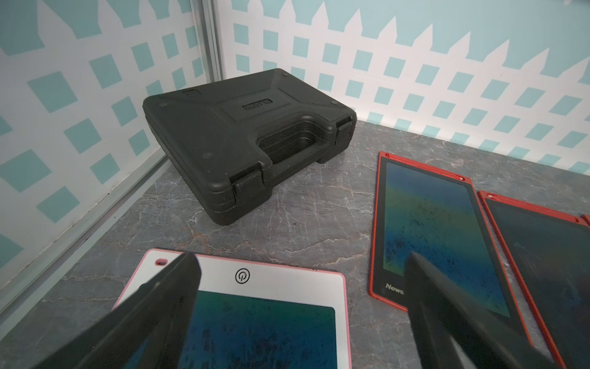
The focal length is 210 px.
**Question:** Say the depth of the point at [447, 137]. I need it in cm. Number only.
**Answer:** 45.9

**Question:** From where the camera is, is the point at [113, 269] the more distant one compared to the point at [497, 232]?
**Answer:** No

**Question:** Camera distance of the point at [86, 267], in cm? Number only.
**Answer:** 19.4

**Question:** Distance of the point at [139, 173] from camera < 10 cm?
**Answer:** No

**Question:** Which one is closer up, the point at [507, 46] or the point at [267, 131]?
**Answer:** point at [267, 131]

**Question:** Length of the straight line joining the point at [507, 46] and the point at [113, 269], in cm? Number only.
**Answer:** 62.2

